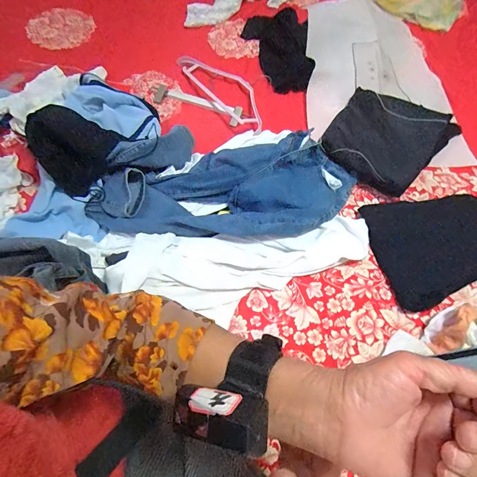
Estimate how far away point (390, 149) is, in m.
0.781
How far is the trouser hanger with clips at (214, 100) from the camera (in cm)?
89.5
